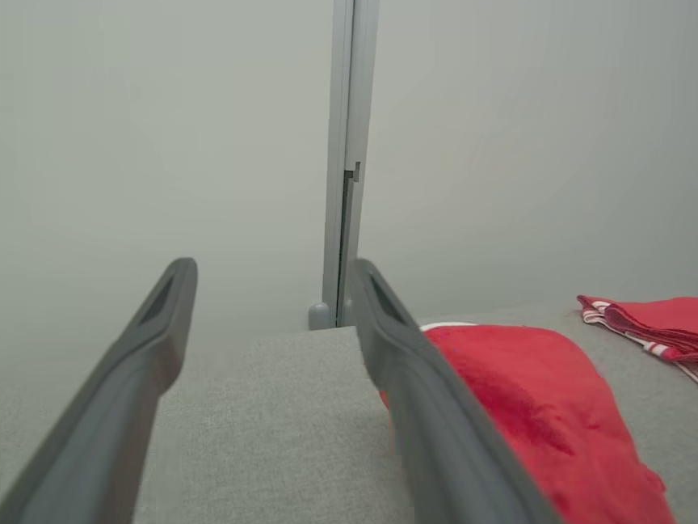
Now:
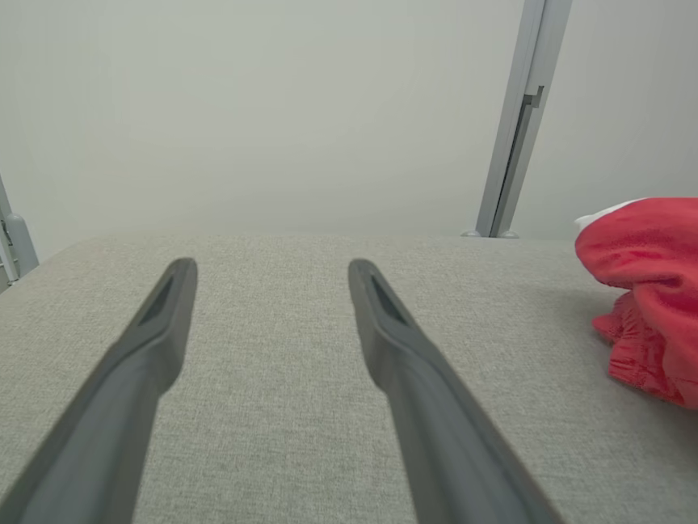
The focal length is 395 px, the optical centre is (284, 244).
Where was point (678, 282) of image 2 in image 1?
hidden
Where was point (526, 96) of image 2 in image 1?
[346, 171]
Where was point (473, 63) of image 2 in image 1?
[292, 143]
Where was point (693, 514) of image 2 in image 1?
out of view
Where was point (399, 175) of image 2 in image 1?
[237, 256]
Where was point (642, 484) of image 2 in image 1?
out of view
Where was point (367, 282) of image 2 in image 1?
moved
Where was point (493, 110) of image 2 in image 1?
[318, 186]
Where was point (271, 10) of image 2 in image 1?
[64, 93]
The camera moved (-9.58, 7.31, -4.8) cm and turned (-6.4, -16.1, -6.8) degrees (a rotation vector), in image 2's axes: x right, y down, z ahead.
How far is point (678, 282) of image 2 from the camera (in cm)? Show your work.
Same point in image 1: hidden, so can't triangulate
Estimated depth ≈ 21.8 cm
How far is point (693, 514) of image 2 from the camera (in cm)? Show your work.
Same point in image 1: out of view, so can't triangulate
Estimated depth ≈ 18.0 cm
